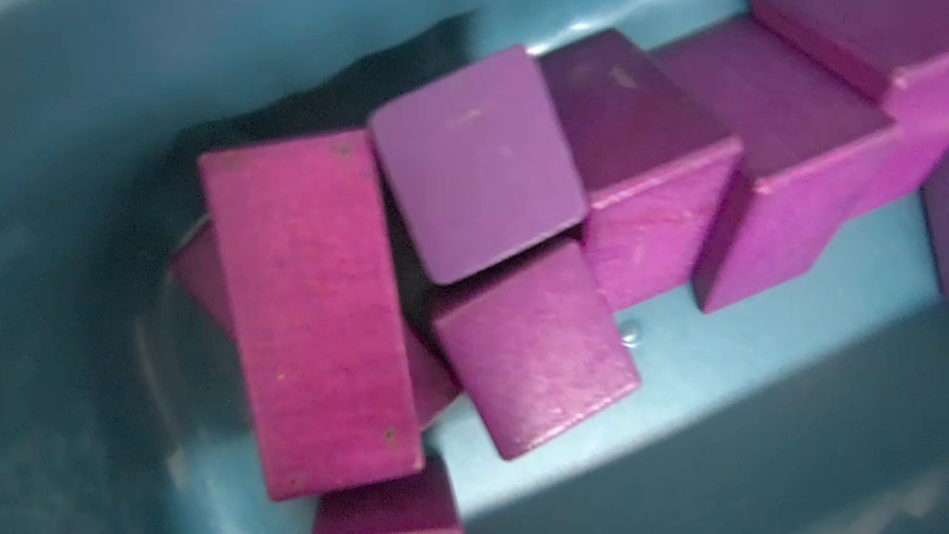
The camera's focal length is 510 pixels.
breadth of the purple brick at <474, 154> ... 0.028m
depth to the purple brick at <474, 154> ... 0.080m
